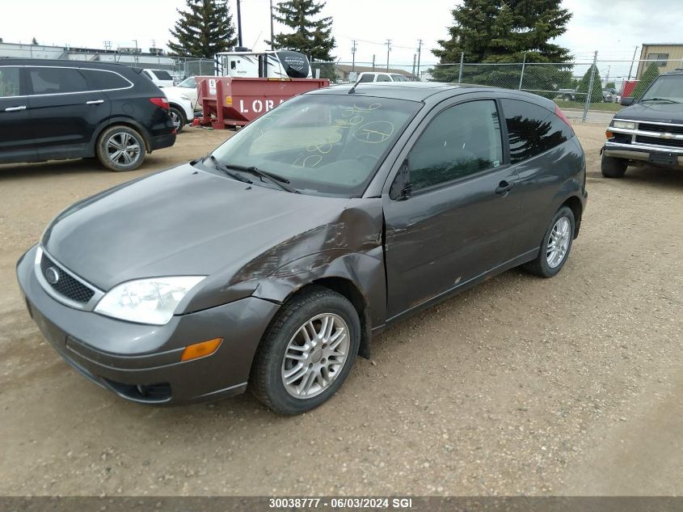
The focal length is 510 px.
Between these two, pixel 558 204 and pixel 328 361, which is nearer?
pixel 328 361

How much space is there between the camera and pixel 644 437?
8.98 feet

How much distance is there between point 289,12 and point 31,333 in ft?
155

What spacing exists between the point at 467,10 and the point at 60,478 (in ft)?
118

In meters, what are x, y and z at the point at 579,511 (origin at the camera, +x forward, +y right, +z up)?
(2.26, 1.05, -1.12)

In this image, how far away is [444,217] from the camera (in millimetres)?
3240

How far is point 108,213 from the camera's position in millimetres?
2916

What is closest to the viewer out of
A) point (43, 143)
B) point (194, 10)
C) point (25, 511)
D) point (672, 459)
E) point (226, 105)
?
point (25, 511)

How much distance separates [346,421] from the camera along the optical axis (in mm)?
2764

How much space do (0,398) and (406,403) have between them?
2.25 metres

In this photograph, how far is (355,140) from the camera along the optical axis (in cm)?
325

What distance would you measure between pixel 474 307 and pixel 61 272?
116 inches

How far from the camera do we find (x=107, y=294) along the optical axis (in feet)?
7.61

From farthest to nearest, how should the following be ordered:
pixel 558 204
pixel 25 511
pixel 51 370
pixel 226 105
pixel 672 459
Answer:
pixel 226 105
pixel 558 204
pixel 51 370
pixel 672 459
pixel 25 511

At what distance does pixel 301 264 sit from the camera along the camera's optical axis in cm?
255

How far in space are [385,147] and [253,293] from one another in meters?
1.27

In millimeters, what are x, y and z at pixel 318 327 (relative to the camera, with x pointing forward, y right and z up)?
(2736, -120, -383)

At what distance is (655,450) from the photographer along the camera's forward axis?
8.70 feet

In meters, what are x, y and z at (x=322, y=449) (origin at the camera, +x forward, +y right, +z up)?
(2.56, -0.09, -0.96)

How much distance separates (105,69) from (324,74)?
21343mm

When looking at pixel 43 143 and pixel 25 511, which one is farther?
pixel 43 143

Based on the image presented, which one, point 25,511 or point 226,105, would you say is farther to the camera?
point 226,105

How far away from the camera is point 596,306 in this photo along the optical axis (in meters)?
4.23
